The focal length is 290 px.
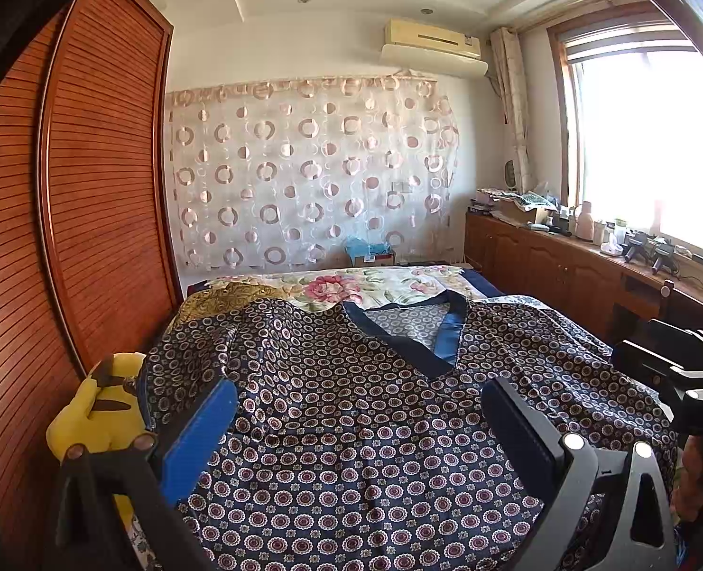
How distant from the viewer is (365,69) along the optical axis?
1776 millimetres

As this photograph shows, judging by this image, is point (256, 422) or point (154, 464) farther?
point (256, 422)

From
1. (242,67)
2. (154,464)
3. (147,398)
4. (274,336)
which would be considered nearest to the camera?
(154,464)

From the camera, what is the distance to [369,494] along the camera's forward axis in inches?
7.64

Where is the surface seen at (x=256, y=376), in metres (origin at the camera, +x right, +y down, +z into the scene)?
(-0.102, 0.096, 0.288)

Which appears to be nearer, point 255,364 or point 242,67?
point 255,364

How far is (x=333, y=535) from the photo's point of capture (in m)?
0.159

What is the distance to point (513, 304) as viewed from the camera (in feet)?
1.690

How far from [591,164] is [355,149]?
177.4 cm

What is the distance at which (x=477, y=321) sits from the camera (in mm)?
467

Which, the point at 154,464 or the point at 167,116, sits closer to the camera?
the point at 154,464

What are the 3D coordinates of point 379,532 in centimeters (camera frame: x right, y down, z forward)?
(2.0, 18.5, 15.9)

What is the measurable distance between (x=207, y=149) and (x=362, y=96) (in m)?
1.214

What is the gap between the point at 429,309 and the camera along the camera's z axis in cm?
53.4

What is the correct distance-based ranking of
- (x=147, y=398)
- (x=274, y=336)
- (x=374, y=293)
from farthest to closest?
1. (x=374, y=293)
2. (x=274, y=336)
3. (x=147, y=398)

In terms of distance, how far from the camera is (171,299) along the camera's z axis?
117.6 centimetres

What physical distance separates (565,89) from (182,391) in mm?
2480

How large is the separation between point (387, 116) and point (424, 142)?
1.151 ft

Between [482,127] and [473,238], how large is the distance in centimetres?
99.9

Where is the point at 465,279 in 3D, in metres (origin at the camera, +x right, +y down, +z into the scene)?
(0.604, -0.034, 1.465)

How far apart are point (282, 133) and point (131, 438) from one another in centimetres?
205.1

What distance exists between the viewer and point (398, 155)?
6.746 feet

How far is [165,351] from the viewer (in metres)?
0.320
